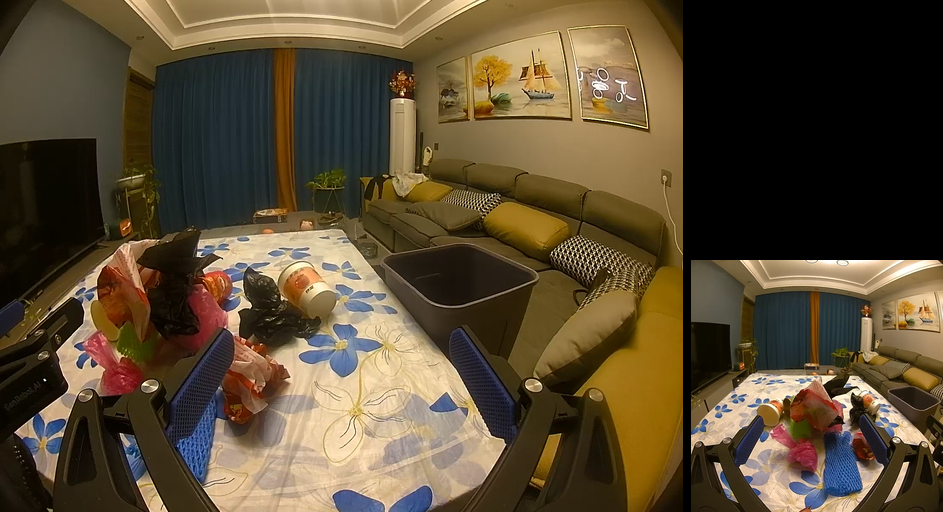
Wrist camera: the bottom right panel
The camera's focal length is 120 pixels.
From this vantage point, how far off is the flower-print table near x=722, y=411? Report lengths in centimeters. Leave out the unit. 35
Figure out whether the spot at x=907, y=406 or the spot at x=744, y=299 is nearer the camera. spot at x=907, y=406
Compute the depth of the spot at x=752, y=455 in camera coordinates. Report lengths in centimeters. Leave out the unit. 21
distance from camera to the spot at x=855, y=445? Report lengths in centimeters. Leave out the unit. 26
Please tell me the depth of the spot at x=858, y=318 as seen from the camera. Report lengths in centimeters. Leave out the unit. 312
